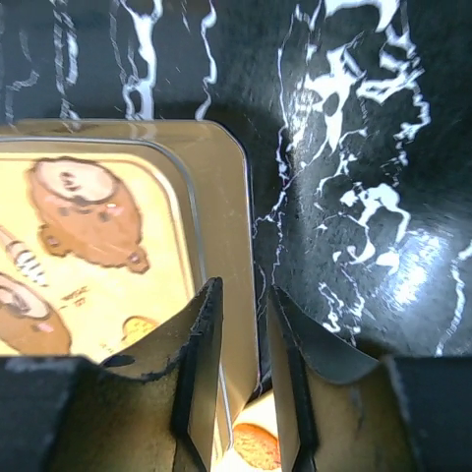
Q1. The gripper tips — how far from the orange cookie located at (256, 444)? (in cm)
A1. 17.6 cm.

